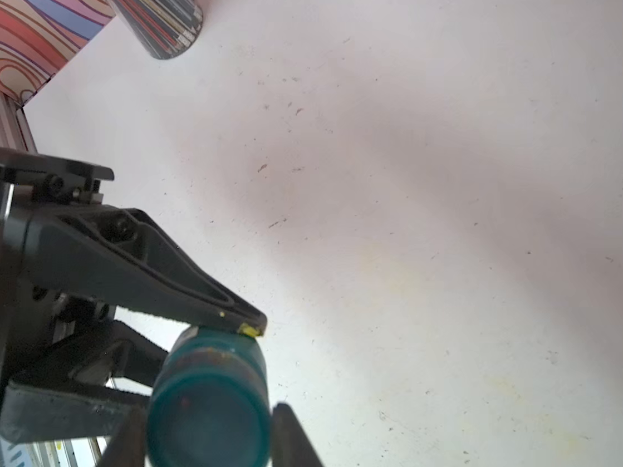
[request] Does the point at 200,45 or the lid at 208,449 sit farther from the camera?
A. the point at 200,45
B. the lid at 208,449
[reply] A
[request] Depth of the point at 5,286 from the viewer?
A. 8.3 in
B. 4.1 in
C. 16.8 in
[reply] B
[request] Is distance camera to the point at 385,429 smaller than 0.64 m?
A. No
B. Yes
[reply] B
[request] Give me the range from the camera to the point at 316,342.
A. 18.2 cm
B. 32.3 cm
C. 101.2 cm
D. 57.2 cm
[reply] B
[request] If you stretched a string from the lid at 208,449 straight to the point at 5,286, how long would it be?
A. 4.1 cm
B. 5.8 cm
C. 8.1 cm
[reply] C
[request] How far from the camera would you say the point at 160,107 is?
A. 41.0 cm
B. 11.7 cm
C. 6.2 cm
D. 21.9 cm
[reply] A
